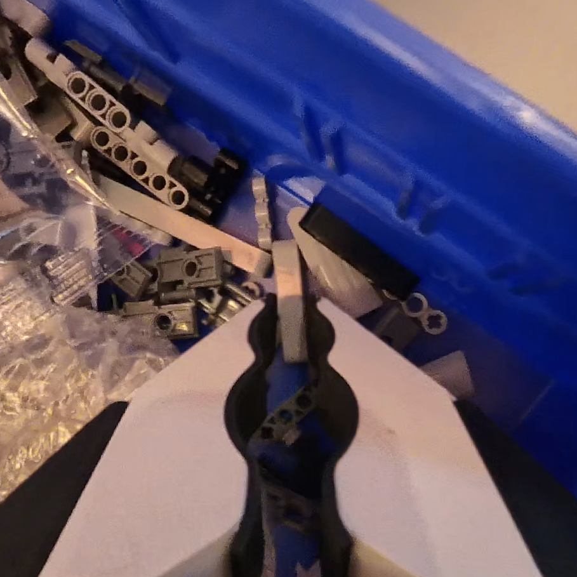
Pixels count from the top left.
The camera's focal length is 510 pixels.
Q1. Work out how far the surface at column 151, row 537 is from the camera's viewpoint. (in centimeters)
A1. 6.6 cm

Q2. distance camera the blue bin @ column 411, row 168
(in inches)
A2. 3.5 in

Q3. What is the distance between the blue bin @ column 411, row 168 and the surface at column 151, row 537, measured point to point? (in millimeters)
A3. 71 mm

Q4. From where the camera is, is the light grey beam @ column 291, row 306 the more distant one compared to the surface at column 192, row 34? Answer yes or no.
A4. Yes

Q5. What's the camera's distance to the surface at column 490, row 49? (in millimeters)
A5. 164 mm

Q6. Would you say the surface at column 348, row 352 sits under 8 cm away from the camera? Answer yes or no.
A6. No

